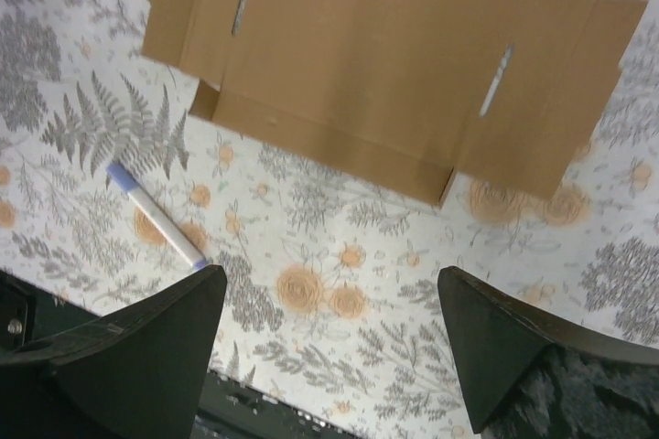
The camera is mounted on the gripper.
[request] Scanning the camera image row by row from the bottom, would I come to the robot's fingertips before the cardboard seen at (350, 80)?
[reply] Yes.
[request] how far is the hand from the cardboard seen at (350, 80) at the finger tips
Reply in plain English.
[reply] The cardboard seen at (350, 80) is located 7.4 inches from the end effector's fingertips.
